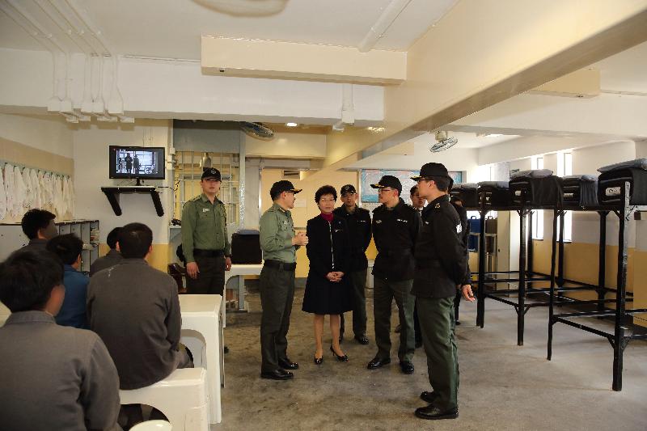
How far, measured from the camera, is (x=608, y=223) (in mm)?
5910

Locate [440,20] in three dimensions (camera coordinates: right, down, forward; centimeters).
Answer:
(82, -137, 291)

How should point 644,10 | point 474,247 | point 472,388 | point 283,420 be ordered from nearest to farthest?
point 644,10, point 283,420, point 472,388, point 474,247

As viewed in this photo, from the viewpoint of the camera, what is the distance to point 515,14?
2.17 meters

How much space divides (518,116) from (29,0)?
4.18m

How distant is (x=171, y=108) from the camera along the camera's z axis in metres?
3.68

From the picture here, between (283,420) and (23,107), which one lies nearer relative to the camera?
(283,420)

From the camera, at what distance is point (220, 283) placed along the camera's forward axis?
4.00 m

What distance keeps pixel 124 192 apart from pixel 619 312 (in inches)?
226

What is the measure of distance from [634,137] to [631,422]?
3.41m

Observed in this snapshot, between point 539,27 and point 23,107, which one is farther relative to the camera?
point 23,107

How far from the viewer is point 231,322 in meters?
5.25

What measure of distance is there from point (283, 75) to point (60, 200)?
3404mm

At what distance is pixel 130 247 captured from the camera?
2092mm

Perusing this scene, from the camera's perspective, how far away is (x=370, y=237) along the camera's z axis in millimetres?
4457

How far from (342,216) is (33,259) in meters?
3.17

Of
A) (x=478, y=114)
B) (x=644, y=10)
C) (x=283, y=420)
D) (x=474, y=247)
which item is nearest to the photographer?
(x=644, y=10)

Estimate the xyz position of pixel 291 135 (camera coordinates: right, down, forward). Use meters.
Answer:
(-0.60, -1.51, 7.79)

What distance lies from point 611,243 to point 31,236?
22.5 ft

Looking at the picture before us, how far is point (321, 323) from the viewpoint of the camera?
148 inches

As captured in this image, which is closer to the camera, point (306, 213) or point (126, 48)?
point (126, 48)

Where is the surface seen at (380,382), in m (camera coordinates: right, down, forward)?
(0.47, 1.38, 3.42)

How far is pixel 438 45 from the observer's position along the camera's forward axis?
9.68 ft
